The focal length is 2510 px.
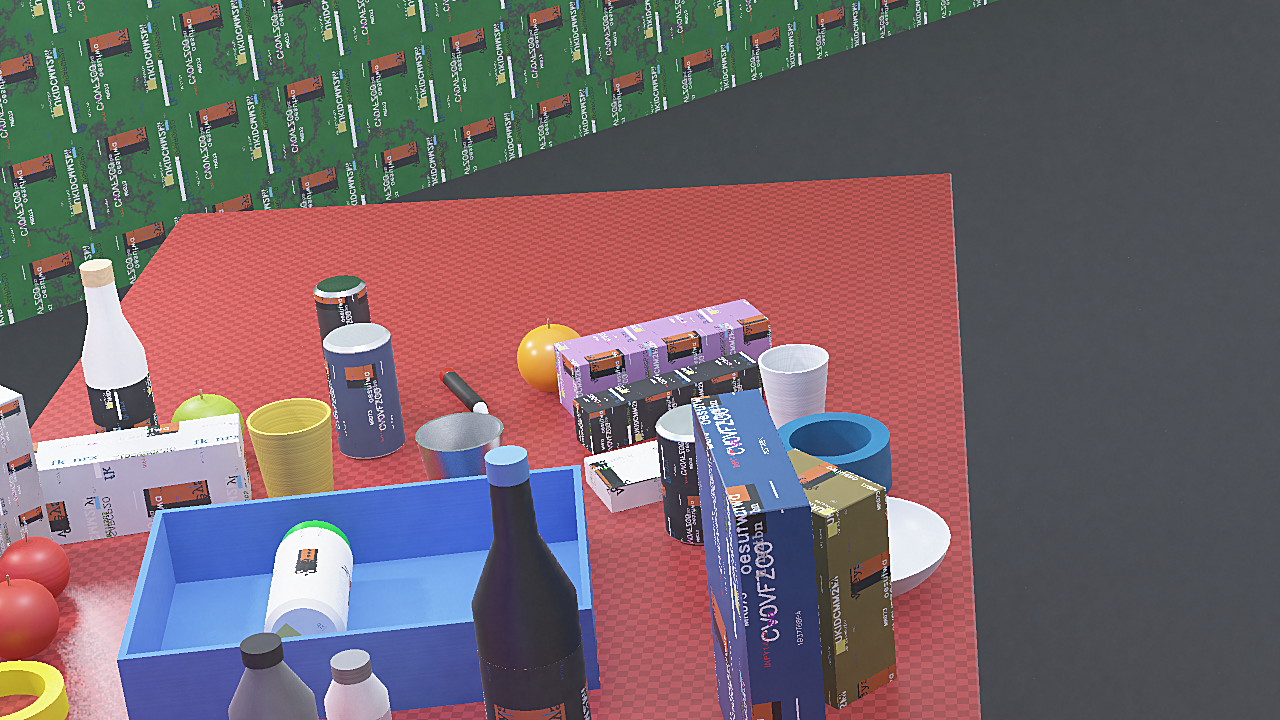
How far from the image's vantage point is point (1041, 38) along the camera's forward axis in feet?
19.091

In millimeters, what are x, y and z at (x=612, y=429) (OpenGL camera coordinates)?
(-27, -67, -2422)

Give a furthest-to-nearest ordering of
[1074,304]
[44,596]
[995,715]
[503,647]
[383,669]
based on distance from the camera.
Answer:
[1074,304]
[995,715]
[44,596]
[383,669]
[503,647]

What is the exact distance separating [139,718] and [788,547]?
0.607m

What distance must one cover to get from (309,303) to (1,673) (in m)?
0.832

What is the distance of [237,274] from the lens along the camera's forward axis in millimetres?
2950

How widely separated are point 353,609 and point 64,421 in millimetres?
574

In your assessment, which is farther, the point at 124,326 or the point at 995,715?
the point at 995,715

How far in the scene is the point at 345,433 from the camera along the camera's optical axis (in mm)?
2450

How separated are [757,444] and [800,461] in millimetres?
191

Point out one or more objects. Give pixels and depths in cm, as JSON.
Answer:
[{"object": "bottle", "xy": [355, 689], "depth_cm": 189.0}, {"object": "box", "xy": [654, 397], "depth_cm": 243.0}]

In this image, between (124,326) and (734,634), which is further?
(124,326)

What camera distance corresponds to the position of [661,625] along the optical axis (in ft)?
6.937

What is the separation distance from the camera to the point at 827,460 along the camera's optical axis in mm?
2260

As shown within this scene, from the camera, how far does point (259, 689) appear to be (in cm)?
179.8

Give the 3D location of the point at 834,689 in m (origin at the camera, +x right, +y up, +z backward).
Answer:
(0.152, -0.258, -1.963)

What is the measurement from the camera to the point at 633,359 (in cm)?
247.7

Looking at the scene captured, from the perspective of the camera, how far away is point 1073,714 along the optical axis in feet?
10.557
